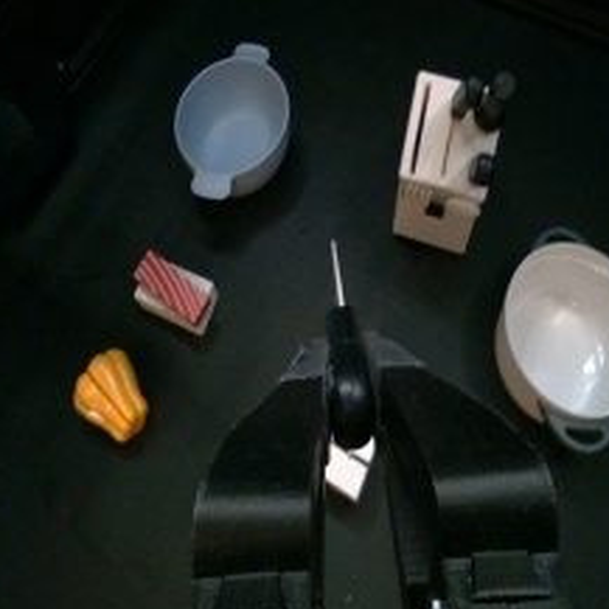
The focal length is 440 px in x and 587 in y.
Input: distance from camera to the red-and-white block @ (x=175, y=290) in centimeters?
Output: The camera is 45.0 centimeters from the red-and-white block @ (x=175, y=290).
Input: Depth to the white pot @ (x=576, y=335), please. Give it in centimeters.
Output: Roughly 40.2 centimeters.
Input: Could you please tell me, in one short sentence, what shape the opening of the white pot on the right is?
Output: The opening of the white pot is round.
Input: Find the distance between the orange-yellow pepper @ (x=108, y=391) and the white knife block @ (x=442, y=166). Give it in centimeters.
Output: Looks like 33.7 centimeters.
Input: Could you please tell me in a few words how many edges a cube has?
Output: Twelve edges
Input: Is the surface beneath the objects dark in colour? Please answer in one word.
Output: Yes
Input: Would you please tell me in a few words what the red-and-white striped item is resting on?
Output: A small whitish block
